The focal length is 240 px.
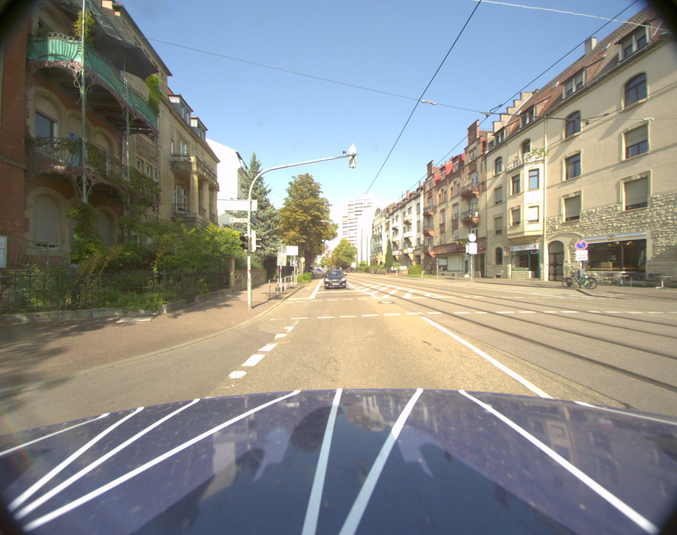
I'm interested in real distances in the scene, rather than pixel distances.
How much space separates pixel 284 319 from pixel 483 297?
34.8ft

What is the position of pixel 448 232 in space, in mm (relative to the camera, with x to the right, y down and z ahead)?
(17045, -5985, 37436)

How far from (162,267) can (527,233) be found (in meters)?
28.8

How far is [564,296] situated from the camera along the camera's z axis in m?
14.1

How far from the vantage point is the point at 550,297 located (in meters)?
13.2

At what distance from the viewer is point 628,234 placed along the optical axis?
1609 cm

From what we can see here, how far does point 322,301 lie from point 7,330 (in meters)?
9.51

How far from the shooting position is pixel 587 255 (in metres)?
18.9

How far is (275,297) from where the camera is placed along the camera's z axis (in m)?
13.5

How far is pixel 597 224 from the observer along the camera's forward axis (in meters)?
17.8

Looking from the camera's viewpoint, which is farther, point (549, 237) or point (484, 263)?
point (484, 263)

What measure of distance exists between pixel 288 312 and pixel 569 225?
79.5 ft

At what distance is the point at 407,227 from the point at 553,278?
3332cm

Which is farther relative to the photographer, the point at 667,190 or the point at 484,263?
the point at 484,263

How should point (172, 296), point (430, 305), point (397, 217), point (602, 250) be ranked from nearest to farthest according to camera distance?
point (172, 296) → point (430, 305) → point (602, 250) → point (397, 217)

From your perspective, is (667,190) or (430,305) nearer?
(430,305)

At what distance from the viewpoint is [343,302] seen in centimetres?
1147

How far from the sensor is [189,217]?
18.1 metres

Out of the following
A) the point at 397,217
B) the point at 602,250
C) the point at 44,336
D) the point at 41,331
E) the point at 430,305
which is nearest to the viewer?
the point at 44,336

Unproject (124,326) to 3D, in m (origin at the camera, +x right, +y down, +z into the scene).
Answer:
(-6.01, 1.56, 6.64)

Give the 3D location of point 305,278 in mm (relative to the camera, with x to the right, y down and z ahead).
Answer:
(-3962, 972, 27759)

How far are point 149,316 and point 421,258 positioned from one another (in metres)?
44.6

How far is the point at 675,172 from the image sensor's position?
14.0 m
